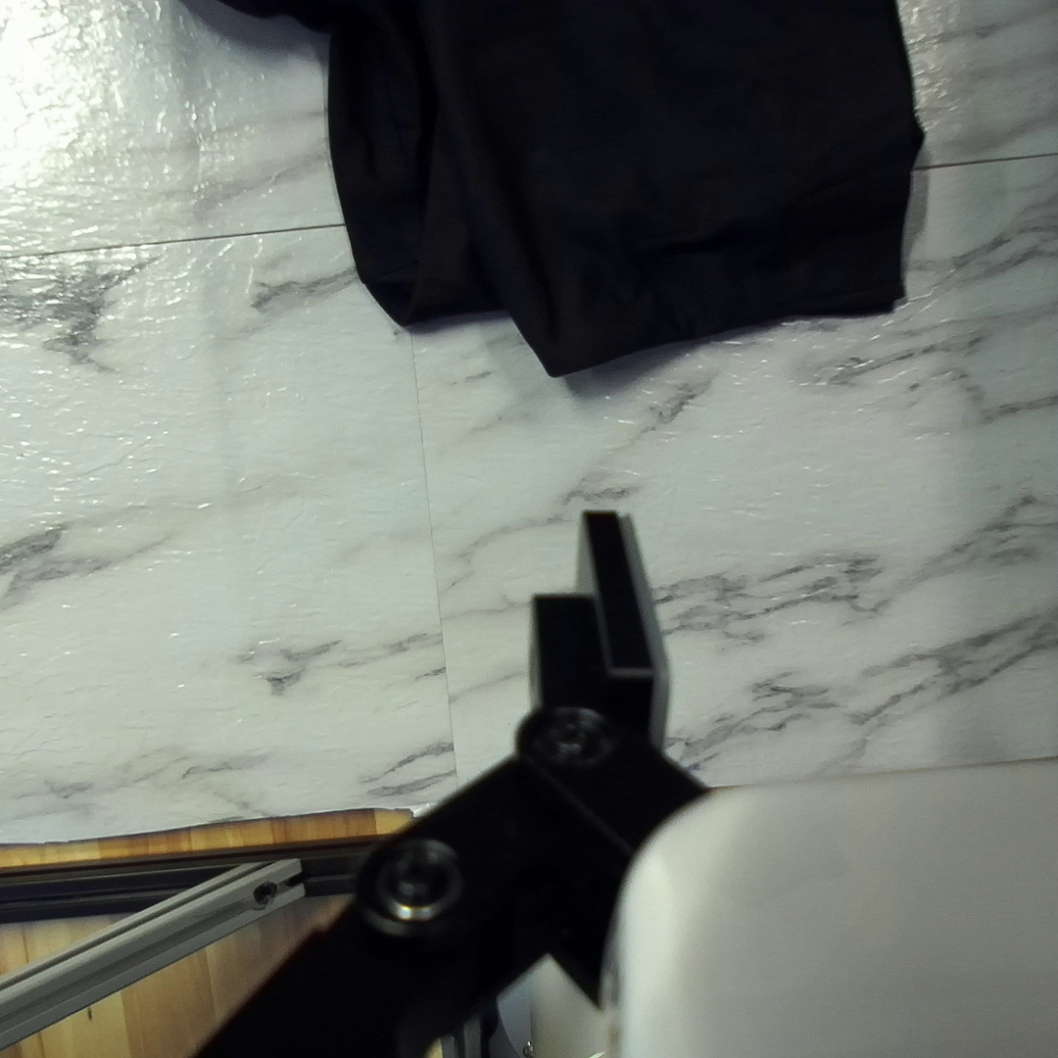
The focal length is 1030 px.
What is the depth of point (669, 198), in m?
0.451
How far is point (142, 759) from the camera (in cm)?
49.1
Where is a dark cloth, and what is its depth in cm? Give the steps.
Position in the image: (620, 160)
Edge pixels: (338, 187), (908, 187)
Size in the image = 908 − 338 = 570 px
Physical size ≈ 24.7 cm
Distance = focal length × physical size / size in the image = 1030 × 24.7 / 570 = 44.6 cm
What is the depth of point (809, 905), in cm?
7.0
